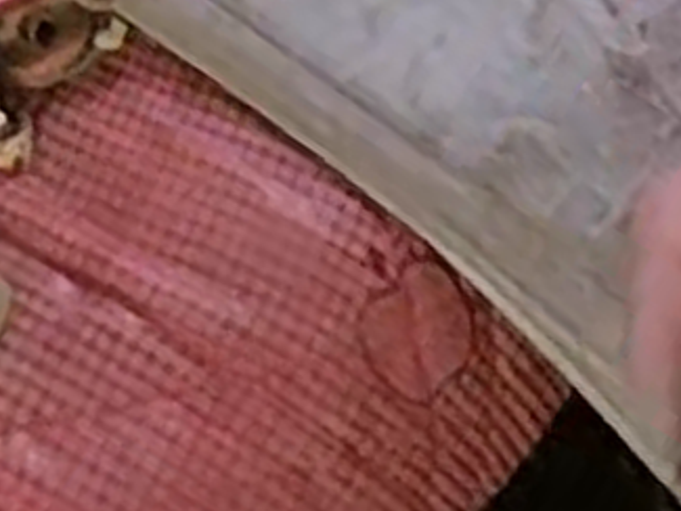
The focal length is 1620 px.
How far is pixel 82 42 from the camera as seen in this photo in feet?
1.054

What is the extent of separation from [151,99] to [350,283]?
0.178ft

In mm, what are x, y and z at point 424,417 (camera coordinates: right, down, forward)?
(16, 30, 303)

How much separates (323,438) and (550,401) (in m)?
0.050

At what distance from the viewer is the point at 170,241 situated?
300 mm

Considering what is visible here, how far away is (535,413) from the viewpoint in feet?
1.039

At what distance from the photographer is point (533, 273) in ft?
0.975

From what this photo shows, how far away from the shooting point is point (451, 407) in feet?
1.004

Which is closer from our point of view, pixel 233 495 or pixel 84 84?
pixel 233 495

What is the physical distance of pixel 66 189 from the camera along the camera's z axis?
0.309 meters

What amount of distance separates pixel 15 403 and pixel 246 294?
0.043m

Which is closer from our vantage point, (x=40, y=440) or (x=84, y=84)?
(x=40, y=440)

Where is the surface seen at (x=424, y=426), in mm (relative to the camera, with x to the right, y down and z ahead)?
(16, 32, 303)

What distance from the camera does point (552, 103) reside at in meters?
0.297

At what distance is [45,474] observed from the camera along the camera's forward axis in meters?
0.285

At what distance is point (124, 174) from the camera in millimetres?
308

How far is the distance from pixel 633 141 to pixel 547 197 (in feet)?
0.067

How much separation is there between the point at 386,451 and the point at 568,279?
46mm

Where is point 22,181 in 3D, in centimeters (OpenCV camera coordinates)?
(-5.9, -1.4, 31.3)

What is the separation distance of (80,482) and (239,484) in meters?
0.027
